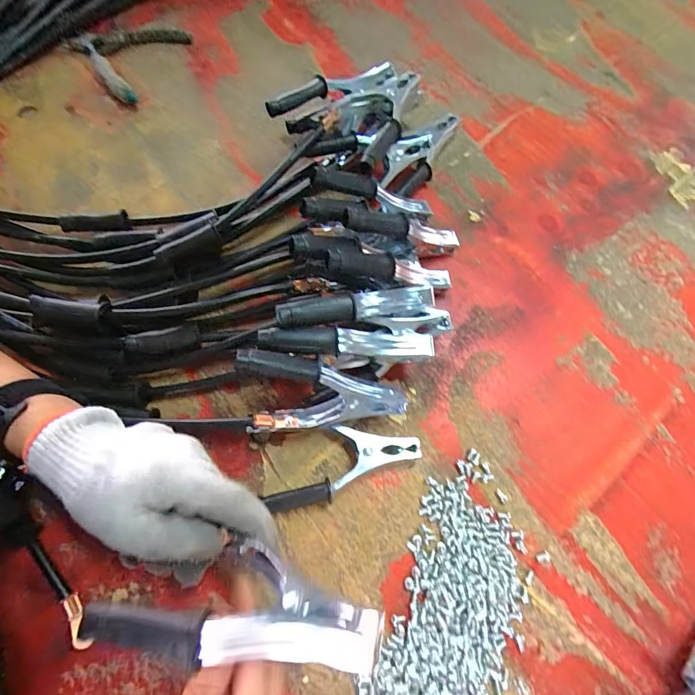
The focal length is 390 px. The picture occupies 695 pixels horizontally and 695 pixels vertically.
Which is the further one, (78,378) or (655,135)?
(655,135)

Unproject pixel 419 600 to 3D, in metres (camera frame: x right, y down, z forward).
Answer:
(0.057, 0.201, 0.306)

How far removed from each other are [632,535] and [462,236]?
324 millimetres

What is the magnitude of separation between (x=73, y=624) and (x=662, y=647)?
1.493ft

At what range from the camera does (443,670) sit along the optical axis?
28.6 cm

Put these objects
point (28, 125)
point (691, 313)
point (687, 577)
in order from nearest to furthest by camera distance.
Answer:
1. point (687, 577)
2. point (691, 313)
3. point (28, 125)

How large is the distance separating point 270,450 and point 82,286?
24.1 centimetres

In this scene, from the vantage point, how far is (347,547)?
1.056 feet

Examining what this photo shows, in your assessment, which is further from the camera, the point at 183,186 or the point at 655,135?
the point at 655,135

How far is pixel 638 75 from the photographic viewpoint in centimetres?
51.3

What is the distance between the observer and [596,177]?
1.490 ft

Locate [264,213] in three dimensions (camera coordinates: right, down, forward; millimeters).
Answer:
(-87, -140, 405)

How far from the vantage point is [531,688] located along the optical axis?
29.5cm

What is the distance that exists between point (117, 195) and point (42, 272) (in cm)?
11.7

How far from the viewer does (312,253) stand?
0.327 m

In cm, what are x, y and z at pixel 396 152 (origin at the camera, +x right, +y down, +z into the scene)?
(5.1, -20.3, 40.3)

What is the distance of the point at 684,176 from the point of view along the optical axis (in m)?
0.464

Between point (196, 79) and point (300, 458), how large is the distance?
0.495 meters

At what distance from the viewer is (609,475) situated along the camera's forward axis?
346 mm

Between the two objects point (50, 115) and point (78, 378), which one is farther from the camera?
point (50, 115)

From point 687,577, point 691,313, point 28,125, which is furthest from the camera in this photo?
point 28,125

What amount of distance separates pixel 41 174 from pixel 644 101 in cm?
74.5

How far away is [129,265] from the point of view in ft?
1.227
